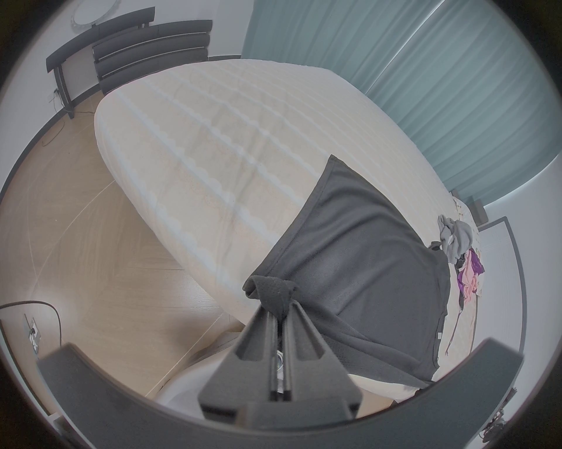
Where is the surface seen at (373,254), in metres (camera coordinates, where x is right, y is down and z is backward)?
(0.174, 0.055, -0.253)

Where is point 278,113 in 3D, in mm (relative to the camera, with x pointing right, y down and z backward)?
(-5, -266, -314)

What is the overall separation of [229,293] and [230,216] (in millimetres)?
97

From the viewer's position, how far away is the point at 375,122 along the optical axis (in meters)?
0.58

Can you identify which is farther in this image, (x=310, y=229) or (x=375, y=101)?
(x=375, y=101)

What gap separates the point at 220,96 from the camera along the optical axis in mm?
275

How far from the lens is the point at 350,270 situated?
0.22m

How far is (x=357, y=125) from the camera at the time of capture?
1.480 ft

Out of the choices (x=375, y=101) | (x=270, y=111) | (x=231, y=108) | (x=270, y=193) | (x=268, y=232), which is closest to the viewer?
(x=268, y=232)

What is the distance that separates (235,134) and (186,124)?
9.6 centimetres

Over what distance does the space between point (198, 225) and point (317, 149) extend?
279 millimetres

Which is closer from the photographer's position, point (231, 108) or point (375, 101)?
point (231, 108)

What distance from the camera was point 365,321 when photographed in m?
0.20

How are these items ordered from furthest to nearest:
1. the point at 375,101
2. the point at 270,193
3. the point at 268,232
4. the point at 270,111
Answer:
the point at 375,101, the point at 270,111, the point at 270,193, the point at 268,232

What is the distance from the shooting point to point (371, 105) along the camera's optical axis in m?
0.74

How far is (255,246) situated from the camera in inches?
7.51

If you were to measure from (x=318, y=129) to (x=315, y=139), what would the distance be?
0.05m

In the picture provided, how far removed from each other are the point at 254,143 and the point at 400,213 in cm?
38.2

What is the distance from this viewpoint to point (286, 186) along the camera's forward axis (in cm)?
24.1

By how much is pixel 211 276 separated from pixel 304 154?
27.0cm

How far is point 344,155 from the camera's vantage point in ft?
1.11

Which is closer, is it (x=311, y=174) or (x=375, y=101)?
(x=311, y=174)

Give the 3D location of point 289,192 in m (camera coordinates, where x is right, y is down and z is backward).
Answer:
(0.015, -0.052, -0.239)
